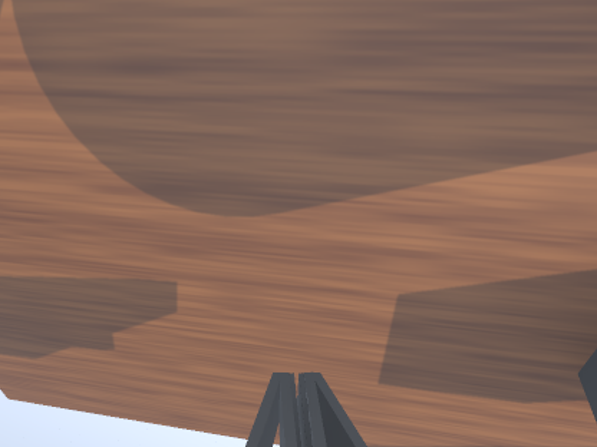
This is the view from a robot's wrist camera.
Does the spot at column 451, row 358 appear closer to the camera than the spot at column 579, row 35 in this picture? no
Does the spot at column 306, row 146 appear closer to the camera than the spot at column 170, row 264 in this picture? yes
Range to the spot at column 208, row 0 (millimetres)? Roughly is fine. About 85 mm from the camera.
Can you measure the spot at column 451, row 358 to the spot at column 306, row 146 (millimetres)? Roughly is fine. Just about 85 mm.
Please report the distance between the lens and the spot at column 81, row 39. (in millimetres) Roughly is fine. I'd say 91 mm.
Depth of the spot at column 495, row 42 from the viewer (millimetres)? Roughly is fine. Approximately 86 mm.
